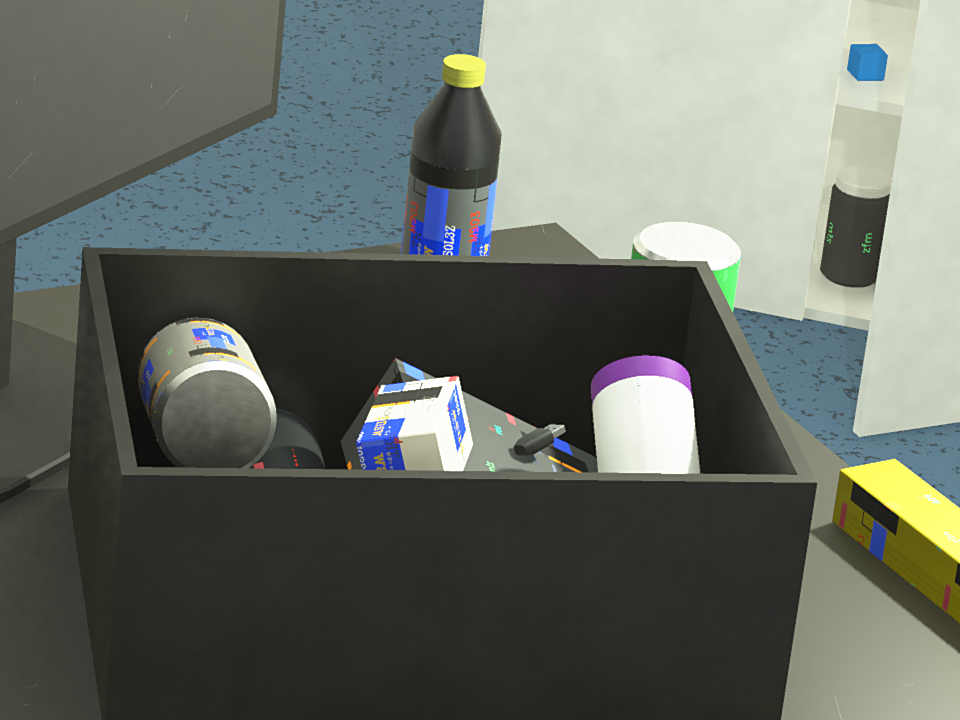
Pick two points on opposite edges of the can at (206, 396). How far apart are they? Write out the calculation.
Actual size ≈ 7.3 cm
Edges: (149, 418), (262, 376)
Size in pixels = √((262 − 149)² + (418 − 376)²) = 121 px
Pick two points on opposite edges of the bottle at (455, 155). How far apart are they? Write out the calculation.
Actual size ≈ 6.2 cm
Edges: (411, 151), (498, 160)
Size in pixels = √((498 − 411)² + (160 − 151)²) = 87 px
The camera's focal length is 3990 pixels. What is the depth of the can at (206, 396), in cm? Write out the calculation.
Distance = focal length × actual size / size in pixels = 3990 × 7.3 / 121 = 240.7 cm
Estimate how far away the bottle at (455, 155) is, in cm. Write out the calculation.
Distance = focal length × actual size / size in pixels = 3990 × 6.2 / 87 = 284.3 cm
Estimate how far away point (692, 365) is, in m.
2.549
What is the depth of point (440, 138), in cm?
281.4
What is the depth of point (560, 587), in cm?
229.3
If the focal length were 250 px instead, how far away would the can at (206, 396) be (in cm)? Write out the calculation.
Distance = focal length × actual size / size in pixels = 250 × 7.3 / 121 = 15.1 cm
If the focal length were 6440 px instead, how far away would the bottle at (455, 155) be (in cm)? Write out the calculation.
Distance = focal length × actual size / size in pixels = 6440 × 6.2 / 87 = 458.9 cm
